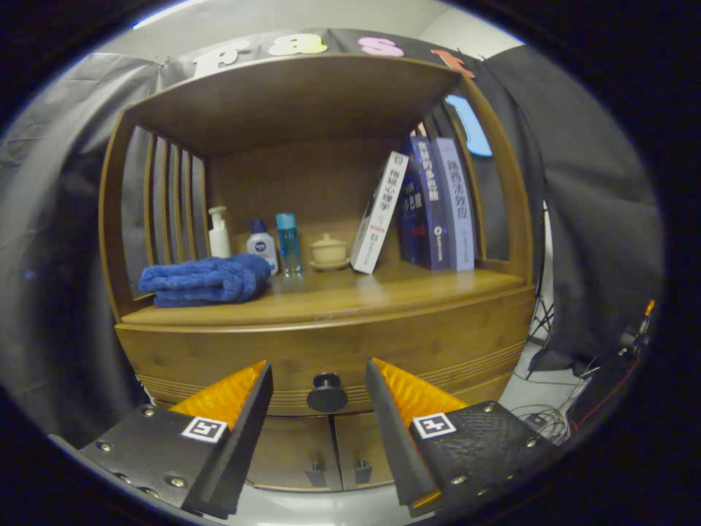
Q1. Is the white pump bottle near [219, 232] nearer the camera than the countertop near [358, 292], or is it the reverse?
Options: the countertop | the white pump bottle
A1. the countertop

Q2. depth of the surface at [315, 345]
Options: 21.0 cm | 10.9 cm | 40.4 cm
A2. 21.0 cm

Q3. I want the one farther from the camera, the surface at [501, 355] or the lidded cream cup near [329, 250].
Options: the surface at [501, 355] | the lidded cream cup near [329, 250]
A3. the lidded cream cup near [329, 250]

Q4. I'd like the distance from the camera to the wooden cabinet near [198, 358].
Options: 13.9 cm | 19.7 cm | 9.9 cm | 7.0 cm
A4. 19.7 cm

